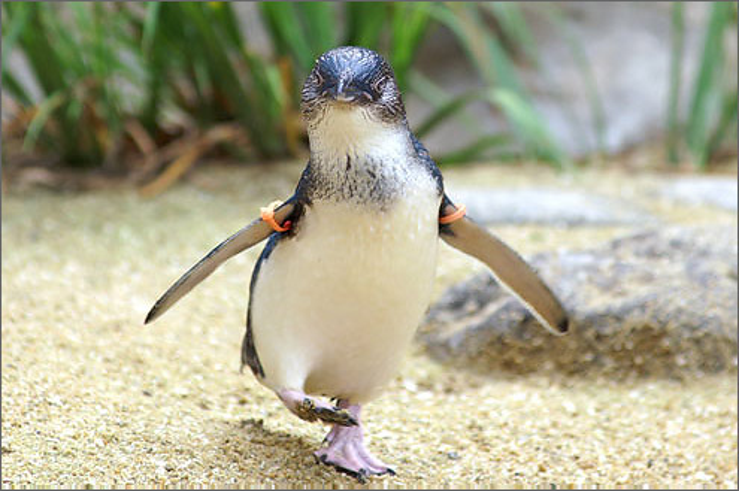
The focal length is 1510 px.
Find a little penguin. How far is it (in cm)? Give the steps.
Pixel: (354, 258)
Edge pixels: (321, 461), (384, 61)
Apparent size = √((384 - 321)² + (461 - 61)²) = 405 px
True size ≈ 30.0 cm
Depth = focal length × true size / apparent size = 1510 × 30.0 / 405 = 111.9 cm
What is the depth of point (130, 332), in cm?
148.1
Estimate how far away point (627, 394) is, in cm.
150.2
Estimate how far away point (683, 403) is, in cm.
147.8
